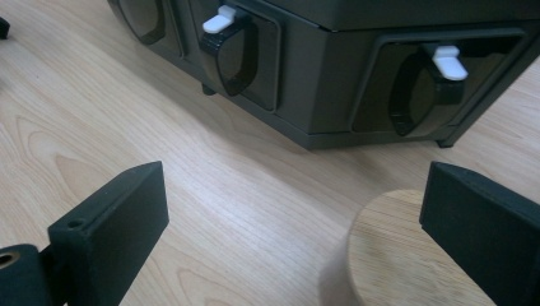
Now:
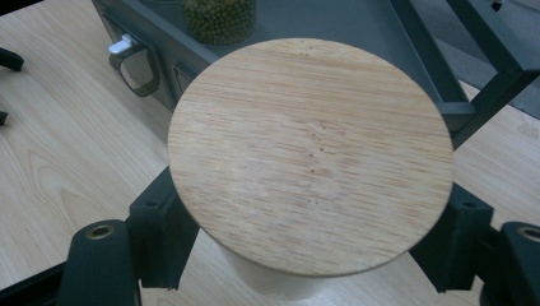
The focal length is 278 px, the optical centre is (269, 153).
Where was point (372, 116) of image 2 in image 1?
out of view
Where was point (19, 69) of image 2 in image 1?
[5, 37]
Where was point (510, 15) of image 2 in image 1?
out of view
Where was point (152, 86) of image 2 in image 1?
[156, 34]
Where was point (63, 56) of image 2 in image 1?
[53, 23]
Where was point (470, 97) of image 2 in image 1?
hidden
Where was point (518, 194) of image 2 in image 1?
out of view
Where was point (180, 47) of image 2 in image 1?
out of view
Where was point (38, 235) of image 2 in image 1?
[29, 204]
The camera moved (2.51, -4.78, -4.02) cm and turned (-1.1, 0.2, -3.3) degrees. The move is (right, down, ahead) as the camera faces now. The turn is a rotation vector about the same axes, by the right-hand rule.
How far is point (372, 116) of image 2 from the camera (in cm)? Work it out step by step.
Same point in image 1: out of view, so can't triangulate
Depth by eye ≈ 6.5 cm
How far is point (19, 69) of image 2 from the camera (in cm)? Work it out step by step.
Same point in image 1: (5, 37)
Lens distortion: small
Without the rotation = (5, 37) rotated by (1.1, -0.2, 3.3) degrees = (8, 15)
Shift in y = 15 − 69 = -54 px
Pixels from centre = 15 − 153 = -138 px
Depth = (focal length × move down − pixels from centre × move ahead) ÷ shift = (278 × (-4.78) − (-138) × (-4.02)) ÷ (-54) = (-1328.84 − 554.76) ÷ (-54) = -1883.6 ÷ (-54) = 34.9 cm
